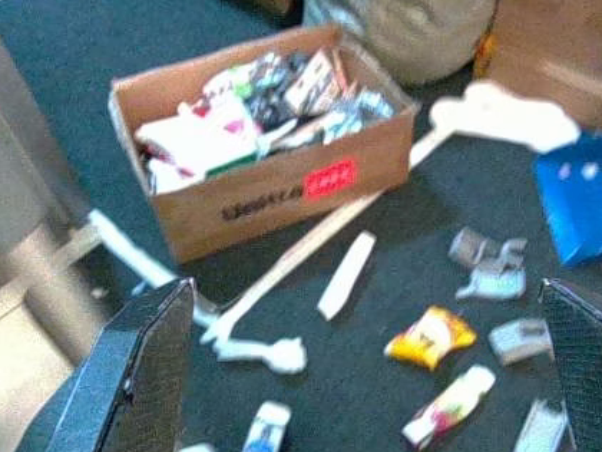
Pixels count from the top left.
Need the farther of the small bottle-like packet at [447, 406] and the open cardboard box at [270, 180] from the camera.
The open cardboard box is deeper.
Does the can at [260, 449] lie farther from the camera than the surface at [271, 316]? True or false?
False
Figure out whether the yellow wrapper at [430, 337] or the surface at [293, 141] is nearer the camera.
the yellow wrapper at [430, 337]
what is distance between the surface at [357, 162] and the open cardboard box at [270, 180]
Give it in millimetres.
It comes to 162 millimetres.
